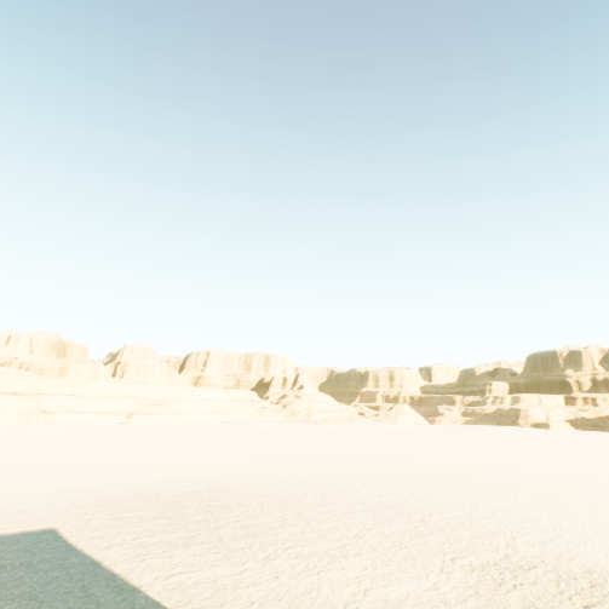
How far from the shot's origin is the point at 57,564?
38.5 ft

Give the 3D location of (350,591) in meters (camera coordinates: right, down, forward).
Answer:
(1.22, 7.30, 10.04)

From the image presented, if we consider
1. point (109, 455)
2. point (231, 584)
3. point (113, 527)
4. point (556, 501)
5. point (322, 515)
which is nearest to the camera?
point (231, 584)

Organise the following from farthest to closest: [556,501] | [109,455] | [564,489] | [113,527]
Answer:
[109,455]
[564,489]
[556,501]
[113,527]

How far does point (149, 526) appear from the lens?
50.3 feet

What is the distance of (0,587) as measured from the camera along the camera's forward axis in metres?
10.3

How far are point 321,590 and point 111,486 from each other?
54.8 ft

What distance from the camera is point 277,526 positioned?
50.5 feet

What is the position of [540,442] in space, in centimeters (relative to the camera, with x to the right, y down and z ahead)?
(3502, 2053, 5579)

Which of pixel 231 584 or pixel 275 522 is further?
pixel 275 522

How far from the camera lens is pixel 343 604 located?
9.38m

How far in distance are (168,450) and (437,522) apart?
29.6 meters

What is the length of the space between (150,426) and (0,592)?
219ft

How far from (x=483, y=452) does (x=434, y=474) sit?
18.2 metres

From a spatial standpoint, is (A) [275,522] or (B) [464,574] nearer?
(B) [464,574]

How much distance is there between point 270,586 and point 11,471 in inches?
959

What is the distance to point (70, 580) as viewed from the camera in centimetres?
1073

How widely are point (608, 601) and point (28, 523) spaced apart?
1893cm

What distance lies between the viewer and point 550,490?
73.1 ft

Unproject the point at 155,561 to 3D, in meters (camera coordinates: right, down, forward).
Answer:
(-4.32, 7.58, 11.99)

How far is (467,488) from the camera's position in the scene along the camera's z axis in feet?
74.5

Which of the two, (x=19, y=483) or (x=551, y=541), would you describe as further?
(x=19, y=483)

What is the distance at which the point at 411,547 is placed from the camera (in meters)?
13.1
